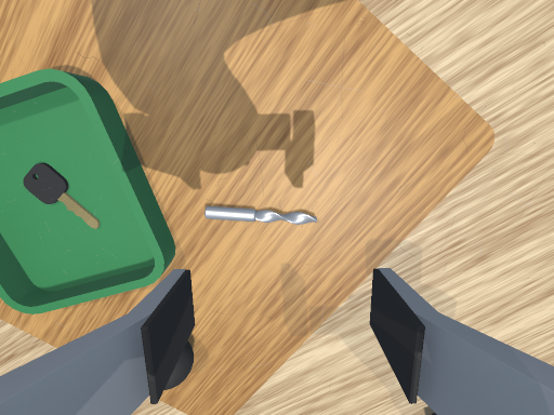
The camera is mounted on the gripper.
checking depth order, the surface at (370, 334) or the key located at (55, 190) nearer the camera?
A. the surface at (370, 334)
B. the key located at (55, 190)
B. the key located at (55, 190)
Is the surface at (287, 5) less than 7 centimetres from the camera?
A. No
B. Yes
A. No
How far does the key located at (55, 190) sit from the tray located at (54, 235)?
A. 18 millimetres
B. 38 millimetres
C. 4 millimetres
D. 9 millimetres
B. 38 millimetres
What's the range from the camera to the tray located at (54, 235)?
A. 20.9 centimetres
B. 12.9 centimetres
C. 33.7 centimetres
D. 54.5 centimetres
A. 20.9 centimetres
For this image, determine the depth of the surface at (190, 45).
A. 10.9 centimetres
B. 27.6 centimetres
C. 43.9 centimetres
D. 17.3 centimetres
D. 17.3 centimetres
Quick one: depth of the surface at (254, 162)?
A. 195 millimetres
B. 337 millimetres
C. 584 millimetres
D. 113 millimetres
A. 195 millimetres
